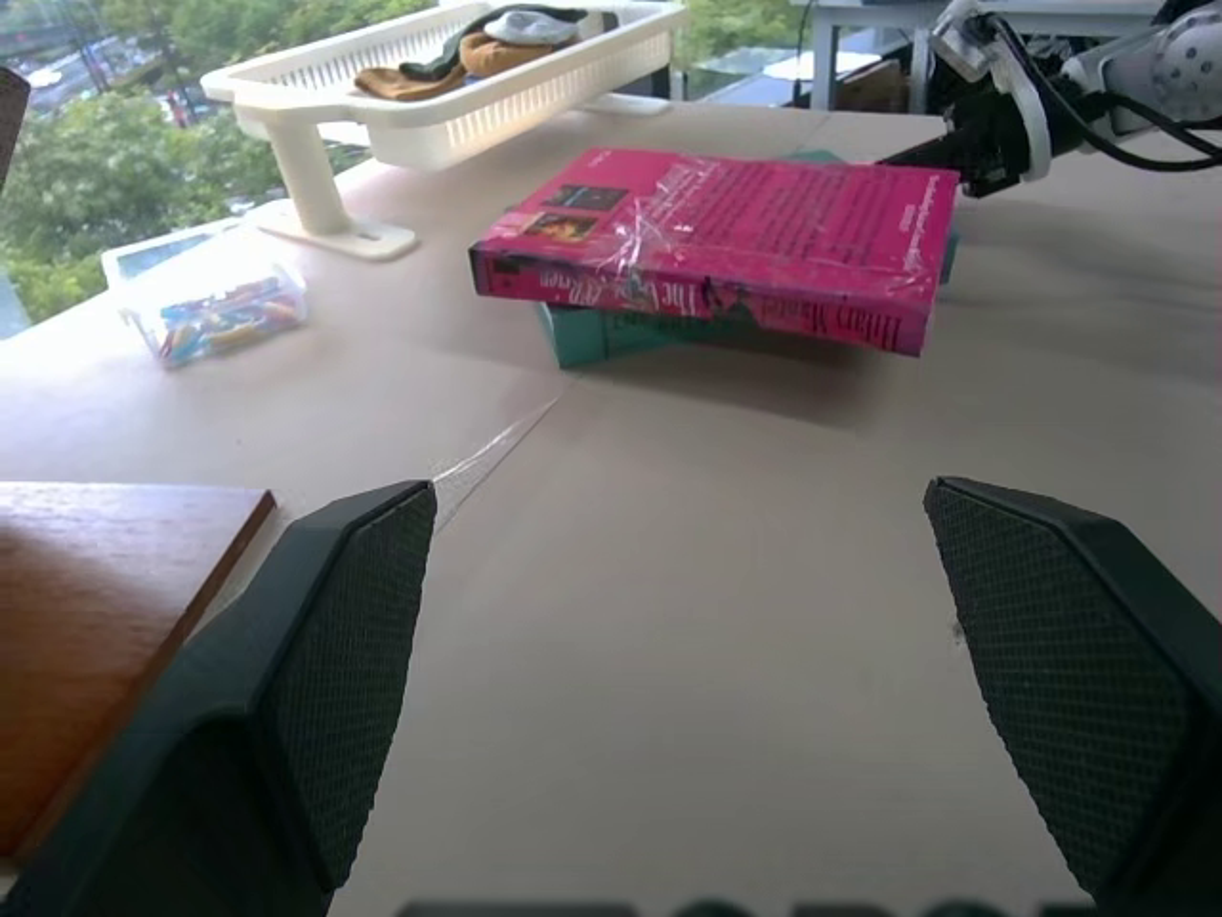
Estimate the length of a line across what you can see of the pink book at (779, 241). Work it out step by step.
Real span ≈ 21.7 cm
Edges: (522, 205), (940, 264)
Span in the image = sqrt((940 - 522)^2 + (264 - 205)^2) = 422 px
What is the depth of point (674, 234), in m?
0.37
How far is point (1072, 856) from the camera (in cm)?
7.1
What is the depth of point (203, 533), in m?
0.30
